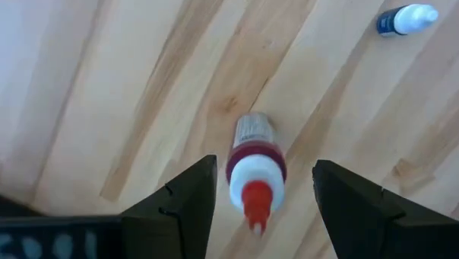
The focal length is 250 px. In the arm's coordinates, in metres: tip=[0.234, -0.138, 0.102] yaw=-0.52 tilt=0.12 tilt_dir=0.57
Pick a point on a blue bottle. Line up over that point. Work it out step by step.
Blue bottle: pixel (406, 19)
Spot straight below the gripper: (257, 136)
Error right in the picture ~ 0.093 m
Error up in the picture ~ 0.072 m
Picture right, in the arm's axes = (cos(yaw), sin(yaw)) = (cos(-0.52), sin(-0.52)) = (0.868, -0.497)
Picture up, in the arm's axes = (-sin(yaw), cos(yaw)) = (0.497, 0.868)
Move = error right * picture right + error up * picture up = 0.093 * (0.868, -0.497) + 0.072 * (0.497, 0.868) = (0.117, 0.016) m
Goal = tip + move = (0.234, -0.138) + (0.117, 0.016) = (0.351, -0.122) m
Distance to move = sqrt(0.117**2 + 0.016**2) = 0.118 m
Lined up already (within 0.02 m)? 0.118 >= 0.02, so no
